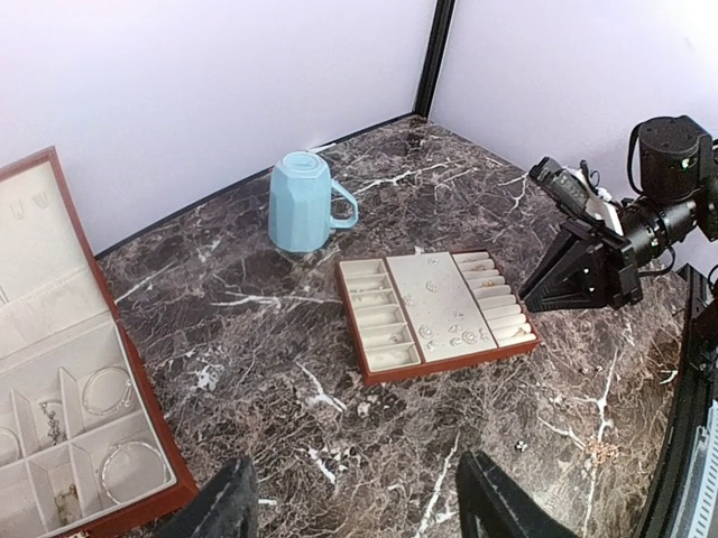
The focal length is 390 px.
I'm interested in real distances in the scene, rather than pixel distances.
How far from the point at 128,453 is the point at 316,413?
185mm

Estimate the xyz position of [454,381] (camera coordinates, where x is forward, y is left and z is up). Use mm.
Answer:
(387, -111, -117)

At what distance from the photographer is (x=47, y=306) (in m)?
0.283

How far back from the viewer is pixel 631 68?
0.517 meters

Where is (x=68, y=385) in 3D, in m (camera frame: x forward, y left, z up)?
(0.299, 0.278, -0.113)

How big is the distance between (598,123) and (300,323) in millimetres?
687

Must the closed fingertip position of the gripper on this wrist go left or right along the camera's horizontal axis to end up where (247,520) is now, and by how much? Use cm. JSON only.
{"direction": "left", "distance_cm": 2.4}

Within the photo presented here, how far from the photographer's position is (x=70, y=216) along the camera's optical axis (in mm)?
266

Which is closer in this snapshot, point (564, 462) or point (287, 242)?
point (564, 462)

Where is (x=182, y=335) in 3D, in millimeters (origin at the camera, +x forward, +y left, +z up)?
(387, 181, -70)

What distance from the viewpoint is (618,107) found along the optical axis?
22.63 inches

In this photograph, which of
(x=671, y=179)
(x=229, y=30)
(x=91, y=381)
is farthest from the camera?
(x=229, y=30)

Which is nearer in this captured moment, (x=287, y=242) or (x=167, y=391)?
(x=167, y=391)

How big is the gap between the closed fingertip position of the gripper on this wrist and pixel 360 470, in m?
0.255

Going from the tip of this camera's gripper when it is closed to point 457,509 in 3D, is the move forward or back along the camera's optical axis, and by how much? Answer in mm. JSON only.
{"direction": "back", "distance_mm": 17}

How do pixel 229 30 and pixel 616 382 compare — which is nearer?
pixel 616 382

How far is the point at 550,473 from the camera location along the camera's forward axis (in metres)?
0.318

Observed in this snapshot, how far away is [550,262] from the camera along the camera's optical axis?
1.054 feet

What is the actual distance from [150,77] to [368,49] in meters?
0.423

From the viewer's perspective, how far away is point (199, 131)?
492 millimetres

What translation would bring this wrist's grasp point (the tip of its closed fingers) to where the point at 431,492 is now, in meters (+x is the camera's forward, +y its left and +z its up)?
(0.212, -0.071, -0.147)

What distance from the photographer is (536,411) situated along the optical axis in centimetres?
36.7

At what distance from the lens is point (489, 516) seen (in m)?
0.061

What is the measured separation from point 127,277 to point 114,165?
145 mm

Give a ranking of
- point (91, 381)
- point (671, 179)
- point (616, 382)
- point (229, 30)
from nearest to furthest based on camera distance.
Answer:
point (671, 179) → point (91, 381) → point (616, 382) → point (229, 30)

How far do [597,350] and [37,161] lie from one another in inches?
25.24

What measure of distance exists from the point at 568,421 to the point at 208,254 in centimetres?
47.8
